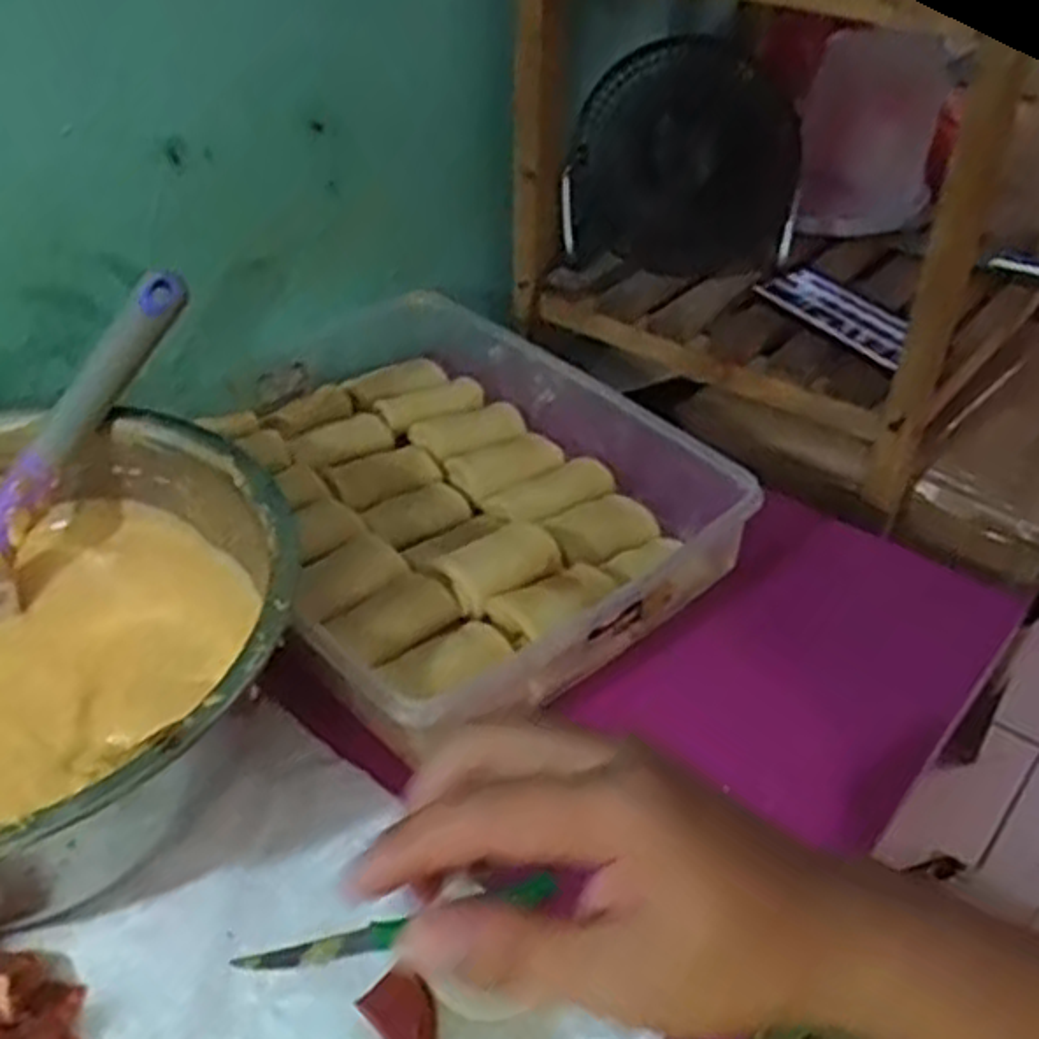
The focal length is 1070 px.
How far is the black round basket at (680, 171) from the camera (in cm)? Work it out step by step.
Endpoints: (680, 34), (680, 278)
Real span ≈ 22.2 cm
Span in the image = 278 − 34 = 244 px
Distance from the camera = focal length × real span ÷ span in the image = 1070 × 22.2 ÷ 244 = 97.4 cm
